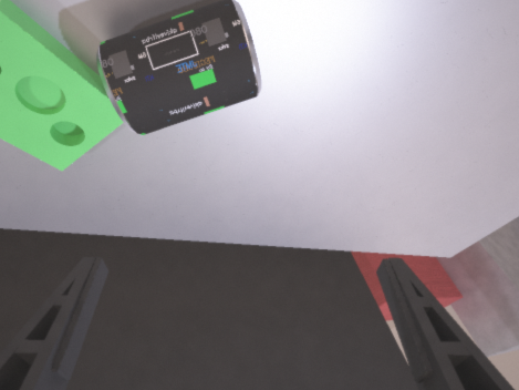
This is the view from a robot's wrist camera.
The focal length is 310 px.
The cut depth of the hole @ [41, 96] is 8 mm.
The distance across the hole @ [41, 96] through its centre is 35 mm.
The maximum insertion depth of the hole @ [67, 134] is 16 mm.
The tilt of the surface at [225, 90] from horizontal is 8°.
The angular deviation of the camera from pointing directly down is 53°.
